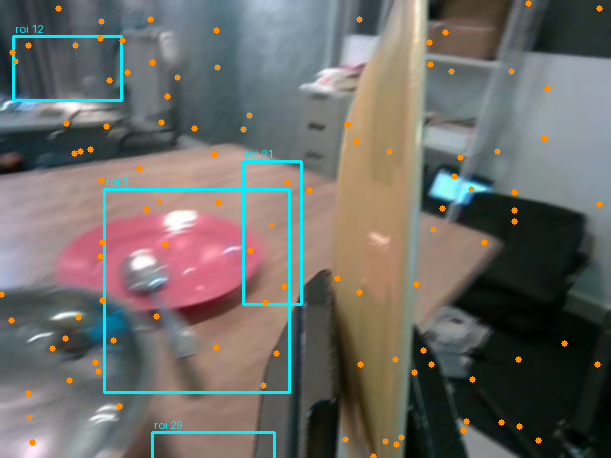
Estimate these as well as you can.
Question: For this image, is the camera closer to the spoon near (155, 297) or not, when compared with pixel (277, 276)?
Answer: Yep

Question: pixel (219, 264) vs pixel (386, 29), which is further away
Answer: pixel (219, 264)

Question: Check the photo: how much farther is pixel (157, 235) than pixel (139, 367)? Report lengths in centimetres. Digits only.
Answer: 25.0

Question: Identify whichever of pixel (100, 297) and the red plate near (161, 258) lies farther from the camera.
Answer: red plate near (161, 258)

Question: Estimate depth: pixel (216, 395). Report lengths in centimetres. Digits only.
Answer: 27.2

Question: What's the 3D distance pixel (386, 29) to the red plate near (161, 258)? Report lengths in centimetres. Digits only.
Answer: 39.8

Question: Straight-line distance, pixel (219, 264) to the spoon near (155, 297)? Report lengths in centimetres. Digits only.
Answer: 8.1

